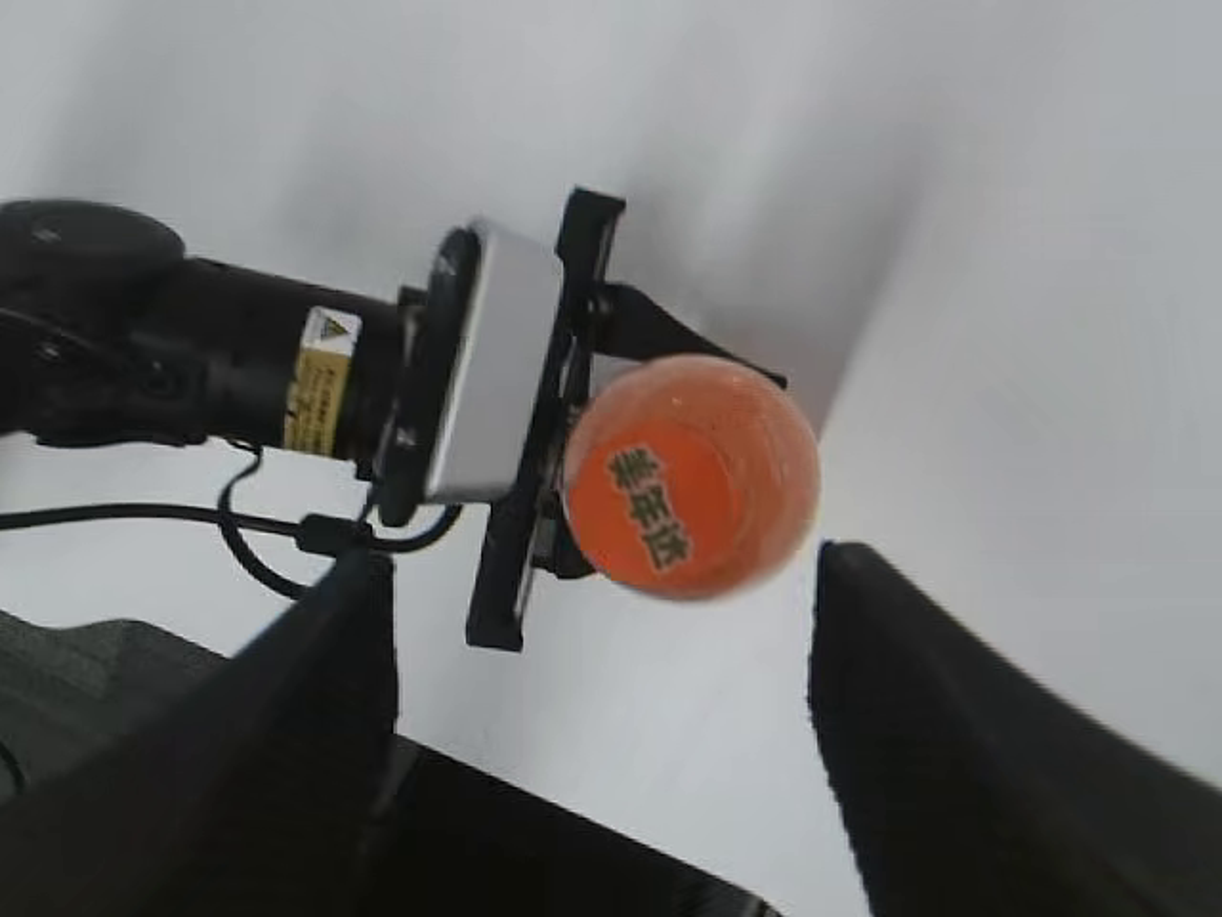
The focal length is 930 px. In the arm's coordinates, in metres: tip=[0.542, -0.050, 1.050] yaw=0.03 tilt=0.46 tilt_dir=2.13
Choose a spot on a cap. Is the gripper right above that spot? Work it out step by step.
Cap: pixel (671, 490)
Going straight down, the gripper lands at: (657, 564)
Error right in the image ≈ 0.002 m
Error up in the image ≈ 0.013 m
Image right, in the arm's axes = (cos(yaw), sin(yaw)) = (cos(0.03), sin(0.03)) = (1.000, 0.030)
Image up, in the arm's axes = (-sin(yaw), cos(yaw)) = (-0.030, 1.000)
Move = error right × image right + error up × image up = 0.002 × (1.000, 0.030) + 0.013 × (-0.030, 1.000) = (0.002, 0.013) m
Target = tip + move = (0.542, -0.050) + (0.002, 0.013) = (0.544, -0.037) m
Distance to move = √(0.002² + 0.013²) = 0.013 m
Lined up (within 0.02 m)? 0.013 < 0.02, so yes
